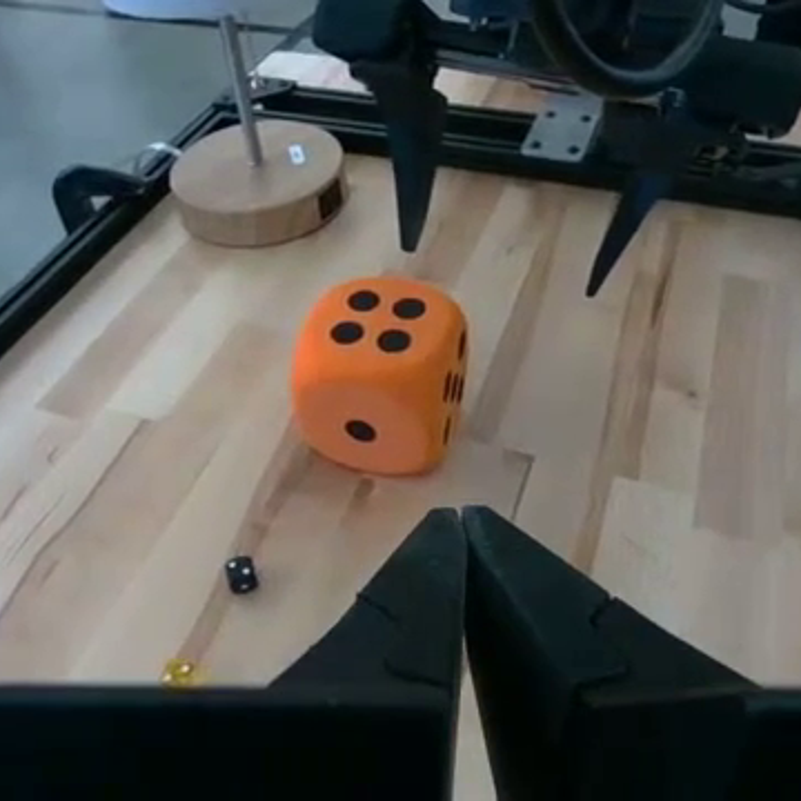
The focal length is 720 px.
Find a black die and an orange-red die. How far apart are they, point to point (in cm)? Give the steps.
Black die: at (243, 579), depth ≈ 35.6 cm
Orange-red die: at (381, 348), depth ≈ 35.7 cm
Difference in the image plane ≈ 13.3 cm
Depth difference = 35.7 - 35.6 = 0.1 cm
Distance = sqrt(difference in the image plane^2 + depth difference^2) = sqrt(13.3^2 + 0.1^2) = 13.3 cm
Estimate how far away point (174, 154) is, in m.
0.611
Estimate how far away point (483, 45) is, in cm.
28.7
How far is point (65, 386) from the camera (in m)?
0.467
